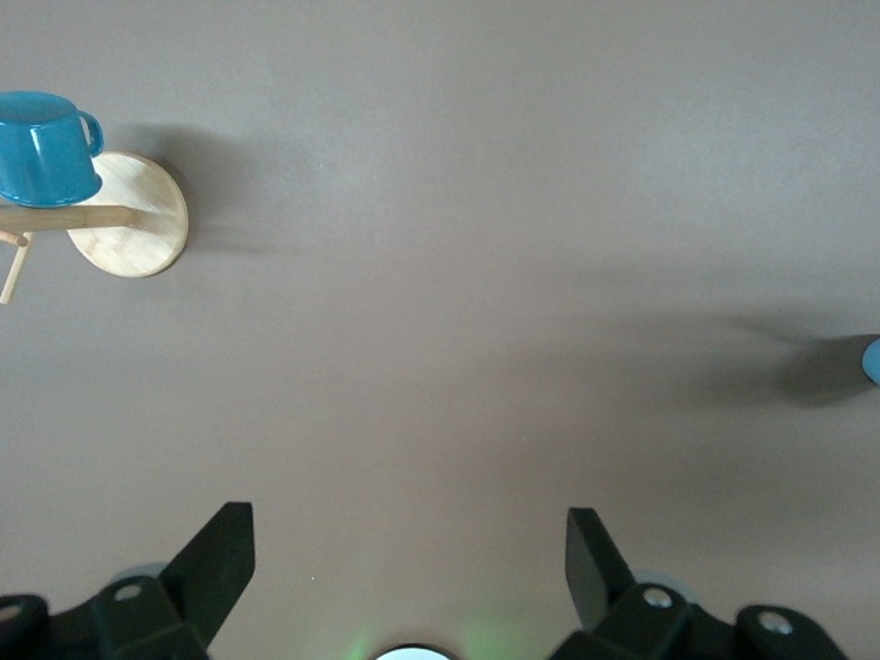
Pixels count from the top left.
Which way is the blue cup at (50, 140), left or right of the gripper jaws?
left

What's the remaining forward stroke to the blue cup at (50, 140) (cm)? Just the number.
26.3

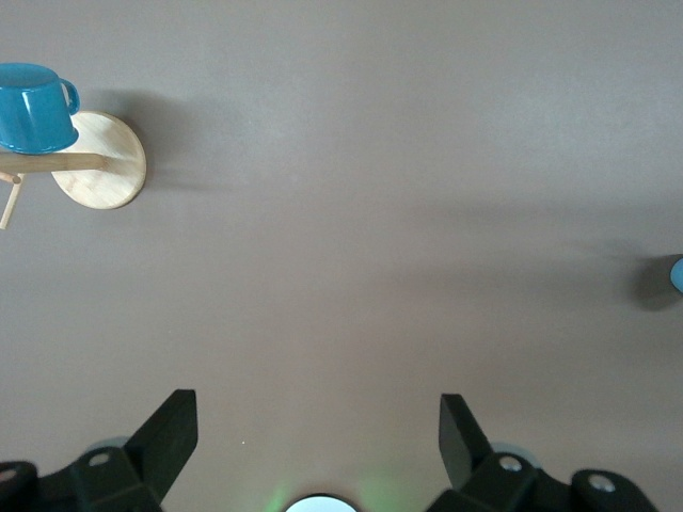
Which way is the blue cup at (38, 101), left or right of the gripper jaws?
left

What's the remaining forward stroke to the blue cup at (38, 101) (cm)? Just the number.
26.1

